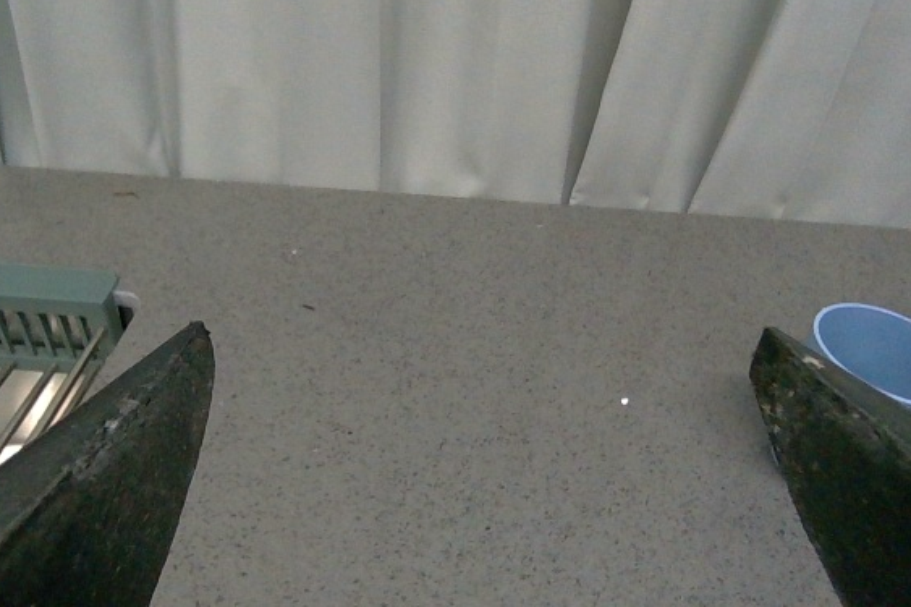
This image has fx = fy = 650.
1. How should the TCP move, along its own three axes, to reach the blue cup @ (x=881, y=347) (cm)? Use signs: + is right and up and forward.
[+27.9, -19.6, +22.9]
